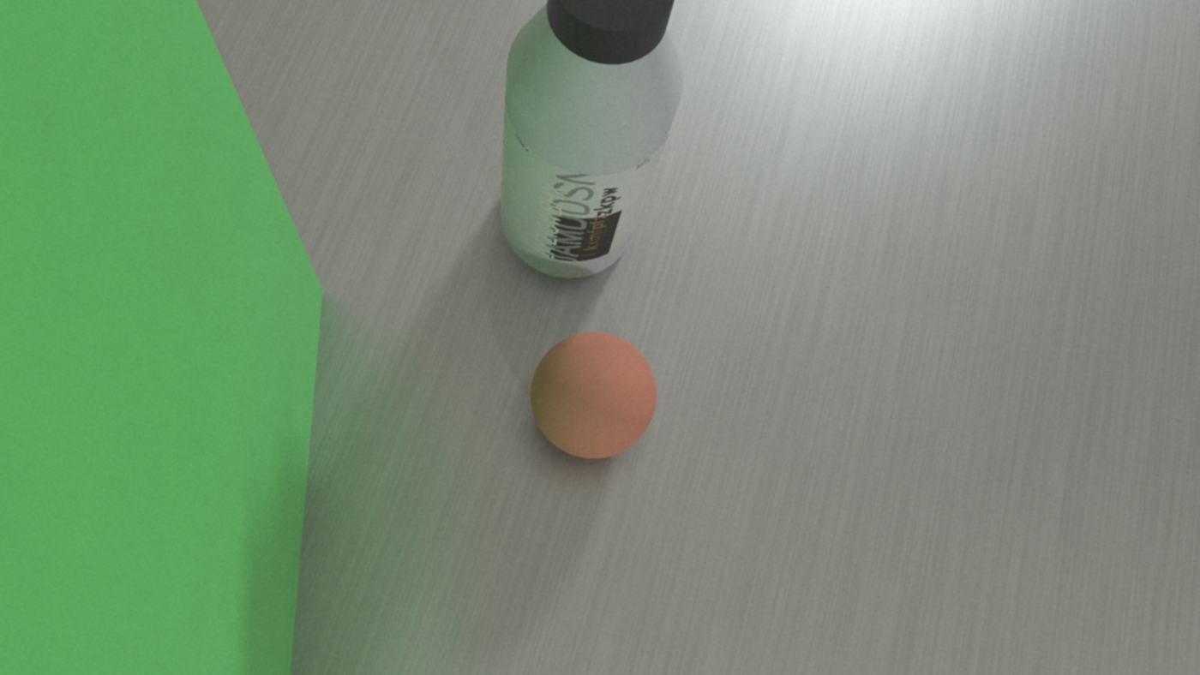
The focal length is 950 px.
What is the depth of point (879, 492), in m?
0.323
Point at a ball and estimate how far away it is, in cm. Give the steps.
Pixel: (593, 395)
Edges: (531, 394), (656, 394)
Apparent size = 656 − 531 = 125 px
Real size ≈ 3.8 cm
Distance from the camera = focal length × real size ÷ apparent size = 950 × 3.8 ÷ 125 = 28.9 cm
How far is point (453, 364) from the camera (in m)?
0.320
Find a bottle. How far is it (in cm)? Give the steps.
Pixel: (585, 129)
Edges: (503, 134), (665, 140)
Apparent size = √((665 − 503)² + (140 − 134)²) = 162 px
Real size ≈ 4.6 cm
Distance from the camera = focal length × real size ÷ apparent size = 950 × 4.6 ÷ 162 = 27.0 cm
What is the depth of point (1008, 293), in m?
0.353
